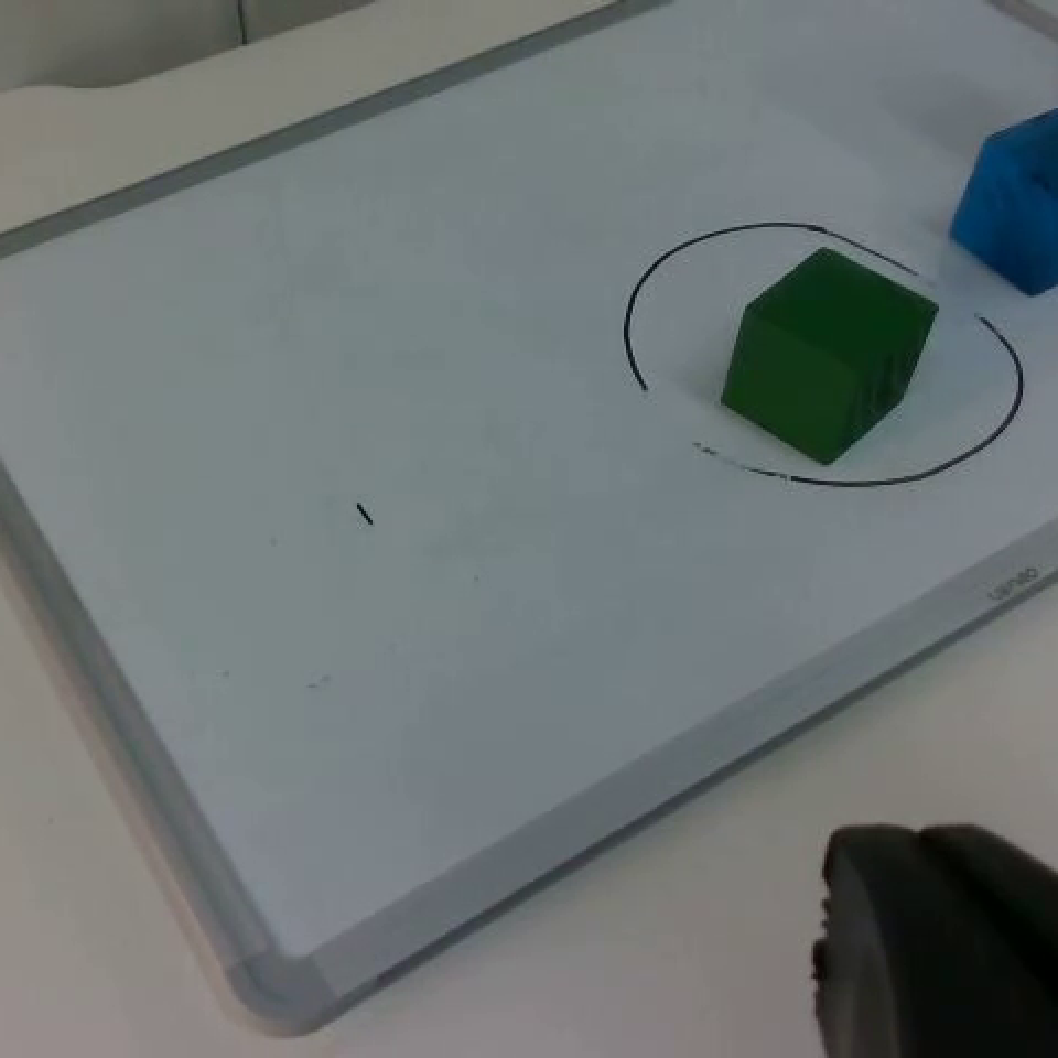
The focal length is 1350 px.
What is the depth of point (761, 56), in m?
0.69
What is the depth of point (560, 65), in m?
0.69
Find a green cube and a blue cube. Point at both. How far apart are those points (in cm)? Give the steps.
Green cube: at (832, 340), depth ≈ 48.4 cm
Blue cube: at (1019, 214), depth ≈ 55.9 cm
Difference in the image plane ≈ 11.9 cm
Depth difference = 55.9 − 48.4 = 7.5 cm
Distance = √(difference in the image plane² + depth difference²) = √(11.9² + 7.5²) = 14.1 cm
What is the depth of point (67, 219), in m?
0.63
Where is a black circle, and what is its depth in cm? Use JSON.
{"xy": [763, 225], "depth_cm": 60.4}
